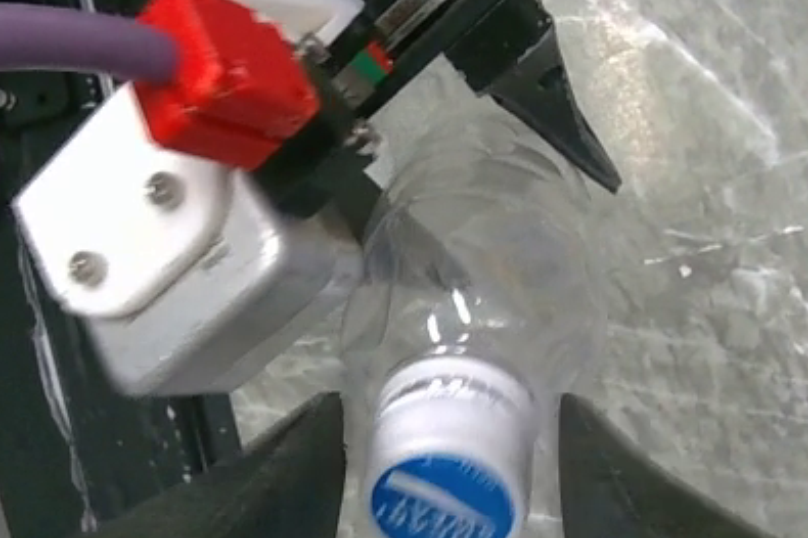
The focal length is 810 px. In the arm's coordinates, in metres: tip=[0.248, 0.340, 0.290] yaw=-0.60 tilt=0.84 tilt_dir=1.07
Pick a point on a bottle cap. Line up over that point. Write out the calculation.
Bottle cap: pixel (446, 487)
Spot straight below the gripper: (448, 414)
Error right in the picture ≈ 0.003 m
Error up in the picture ≈ -0.009 m
Picture right, in the arm's axes = (cos(yaw), sin(yaw)) = (cos(-0.60), sin(-0.60)) = (0.825, -0.565)
Picture up, in the arm's axes = (-sin(yaw), cos(yaw)) = (0.565, 0.825)
Move = error right × picture right + error up × picture up = 0.003 × (0.825, -0.565) + (-0.009) × (0.565, 0.825) = (-0.003, -0.009) m
Target = tip + move = (0.248, 0.340) + (-0.003, -0.009) = (0.245, 0.331) m
Distance to move = √((-0.003)² + (-0.009)²) = 0.009 m
Already lined up (within 0.02 m)? 0.009 < 0.02, so yes
